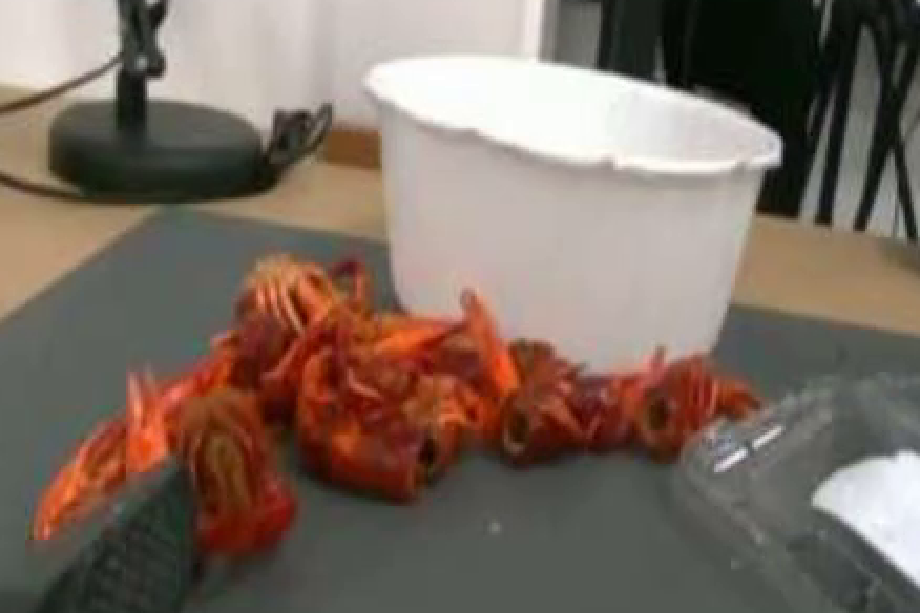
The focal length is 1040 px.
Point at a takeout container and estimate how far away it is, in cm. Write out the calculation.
Location: (574, 194)
Endpoints: (382, 152), (738, 260)
Apparent span = sqrt((738 - 382)**2 + (260 - 152)**2) = 372 px
Real span ~ 18.2 cm
Depth = focal length * real span / apparent span = 1040 * 18.2 / 372 = 50.9 cm
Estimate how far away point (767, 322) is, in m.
0.631
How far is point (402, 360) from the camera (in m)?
0.471
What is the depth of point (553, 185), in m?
0.464
